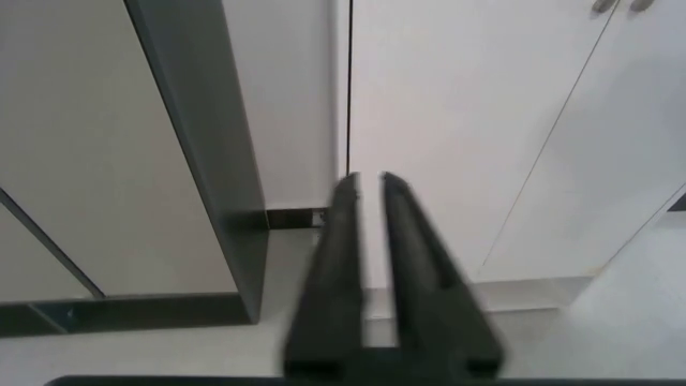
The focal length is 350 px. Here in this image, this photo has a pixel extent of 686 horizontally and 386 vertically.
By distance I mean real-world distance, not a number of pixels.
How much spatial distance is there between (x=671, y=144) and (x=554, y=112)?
167 millimetres

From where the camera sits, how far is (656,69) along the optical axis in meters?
0.33

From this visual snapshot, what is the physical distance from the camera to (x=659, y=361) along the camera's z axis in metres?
0.63

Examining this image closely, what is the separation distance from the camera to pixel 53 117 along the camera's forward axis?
32.8 centimetres

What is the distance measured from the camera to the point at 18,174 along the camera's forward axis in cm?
37.2

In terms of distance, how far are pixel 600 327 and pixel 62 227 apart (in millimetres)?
905

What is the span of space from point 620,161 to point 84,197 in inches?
24.74

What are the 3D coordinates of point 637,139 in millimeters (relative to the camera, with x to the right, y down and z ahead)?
(332, -66, 390)

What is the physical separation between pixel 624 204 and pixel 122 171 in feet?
2.05

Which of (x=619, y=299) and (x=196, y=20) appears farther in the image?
(x=619, y=299)

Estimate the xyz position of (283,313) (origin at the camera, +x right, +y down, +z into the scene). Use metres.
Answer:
(-0.112, 0.221, 0.670)

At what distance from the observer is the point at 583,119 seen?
1.195ft

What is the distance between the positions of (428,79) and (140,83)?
26.0 cm

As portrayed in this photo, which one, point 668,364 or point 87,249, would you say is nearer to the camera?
point 87,249

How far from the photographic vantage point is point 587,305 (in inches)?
27.42

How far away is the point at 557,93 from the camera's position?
34.0cm

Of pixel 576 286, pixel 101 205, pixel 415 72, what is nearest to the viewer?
pixel 415 72

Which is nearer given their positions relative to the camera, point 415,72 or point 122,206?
point 415,72

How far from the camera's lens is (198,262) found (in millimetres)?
499

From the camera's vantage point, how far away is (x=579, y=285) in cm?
61.8

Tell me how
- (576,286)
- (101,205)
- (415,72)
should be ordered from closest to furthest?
(415,72), (101,205), (576,286)

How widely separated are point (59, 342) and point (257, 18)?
655 mm

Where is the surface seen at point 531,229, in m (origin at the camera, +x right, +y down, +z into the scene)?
(0.267, 0.045, 0.492)
